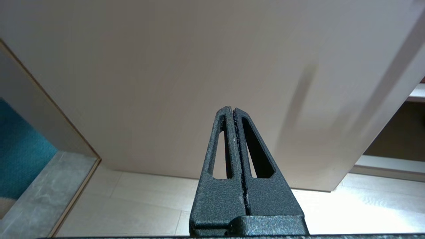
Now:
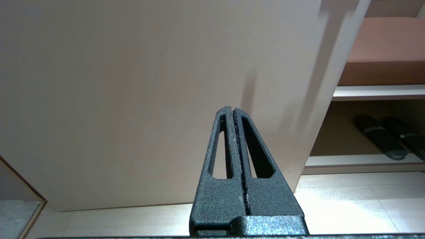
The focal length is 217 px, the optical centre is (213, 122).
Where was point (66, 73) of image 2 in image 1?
[122, 52]
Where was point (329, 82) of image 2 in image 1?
[406, 82]
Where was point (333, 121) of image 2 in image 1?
[397, 118]
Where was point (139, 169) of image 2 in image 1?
[181, 145]
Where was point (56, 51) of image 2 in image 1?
[114, 31]
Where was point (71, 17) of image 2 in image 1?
out of view
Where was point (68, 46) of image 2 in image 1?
[125, 27]
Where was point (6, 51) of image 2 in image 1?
[73, 30]
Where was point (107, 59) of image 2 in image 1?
[160, 42]
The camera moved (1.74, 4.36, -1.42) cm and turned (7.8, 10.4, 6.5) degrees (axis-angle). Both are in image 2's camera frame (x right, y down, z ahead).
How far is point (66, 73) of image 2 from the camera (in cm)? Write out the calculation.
Same point in image 1: (122, 52)
Lens distortion: small
With the camera's turn undone = (122, 52) rotated by (-7.8, -10.4, -6.5) degrees = (69, 92)
Disparity in y = 92 - 73 = 19 px
Pixels from centre = 92 - 122 = -30 px
Depth = (focal length × move down - pixels from centre × move ahead) / disparity = (217 × 4.36 - (-30) × (-1.42)) / 19 = (946.12 - 42.6) / 19 = 903.52 / 19 = 47.6 cm
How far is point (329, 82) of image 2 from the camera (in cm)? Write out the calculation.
Same point in image 1: (406, 82)
Lens distortion: small
With the camera's turn undone = (406, 82) rotated by (-7.8, -10.4, -6.5) degrees = (339, 99)
Disparity in y = 99 - 82 = 17 px
Pixels from centre = 99 - 122 = -23 px
Depth = (focal length × move down - pixels from centre × move ahead) / disparity = (217 × 4.36 - (-23) × (-1.42)) / 17 = (946.12 - 32.66) / 17 = 913.46 / 17 = 53.7 cm
